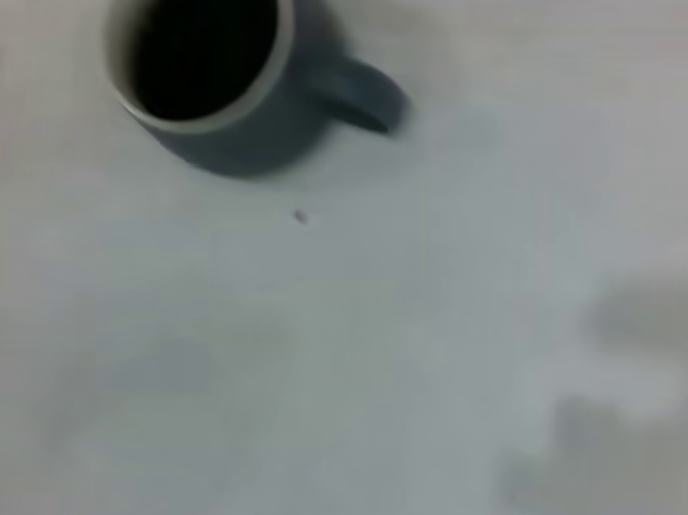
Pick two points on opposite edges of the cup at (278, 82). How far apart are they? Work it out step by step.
Physical size ≈ 12.3 cm
Opposite edges: (111, 82), (391, 82)
Size in pixels = 391 − 111 = 280 px
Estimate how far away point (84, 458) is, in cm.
50.5
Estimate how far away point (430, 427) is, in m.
0.46
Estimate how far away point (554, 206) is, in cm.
44.6
